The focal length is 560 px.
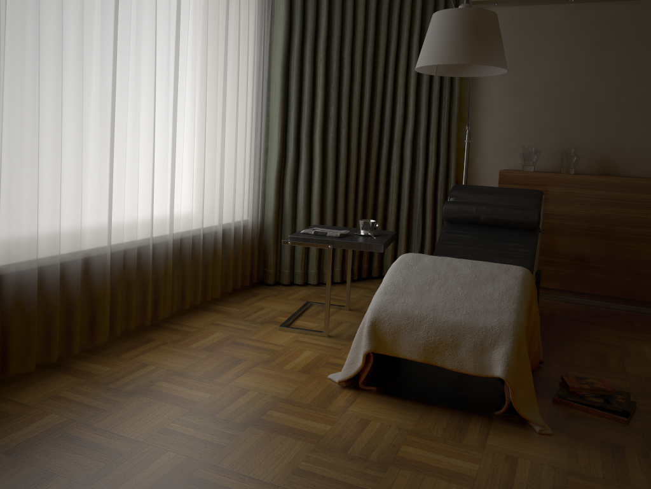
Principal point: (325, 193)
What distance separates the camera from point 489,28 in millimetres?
2611

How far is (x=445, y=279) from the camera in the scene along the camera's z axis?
2423 mm

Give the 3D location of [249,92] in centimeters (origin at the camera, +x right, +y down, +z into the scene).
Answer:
(-50, -67, 370)

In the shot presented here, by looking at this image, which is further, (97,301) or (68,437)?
(97,301)

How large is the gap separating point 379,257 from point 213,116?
5.81 feet

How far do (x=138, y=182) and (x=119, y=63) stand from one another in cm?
58

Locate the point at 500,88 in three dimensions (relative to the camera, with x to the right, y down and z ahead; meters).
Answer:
(1.39, -0.84, 4.46)

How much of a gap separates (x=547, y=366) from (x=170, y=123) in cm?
226

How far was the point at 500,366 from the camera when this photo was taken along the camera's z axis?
2.05 m

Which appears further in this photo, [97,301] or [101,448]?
[97,301]

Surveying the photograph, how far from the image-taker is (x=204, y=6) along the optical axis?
10.4 feet

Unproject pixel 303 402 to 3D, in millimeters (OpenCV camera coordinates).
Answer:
(-86, 819, 2206)

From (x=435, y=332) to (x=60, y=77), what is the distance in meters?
1.82

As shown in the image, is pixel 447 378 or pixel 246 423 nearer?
pixel 246 423

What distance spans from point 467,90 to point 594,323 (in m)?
2.04

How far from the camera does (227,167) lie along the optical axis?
139 inches

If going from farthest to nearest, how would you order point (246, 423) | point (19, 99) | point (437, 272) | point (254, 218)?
point (254, 218) → point (437, 272) → point (19, 99) → point (246, 423)

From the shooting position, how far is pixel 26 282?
2.24 metres

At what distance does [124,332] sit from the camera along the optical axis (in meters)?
2.90

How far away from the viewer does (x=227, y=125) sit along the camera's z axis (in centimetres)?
351

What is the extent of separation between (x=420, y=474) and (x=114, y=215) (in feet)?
5.84

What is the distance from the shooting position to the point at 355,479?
1.71 meters

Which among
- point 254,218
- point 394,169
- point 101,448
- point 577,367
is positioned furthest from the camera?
point 394,169
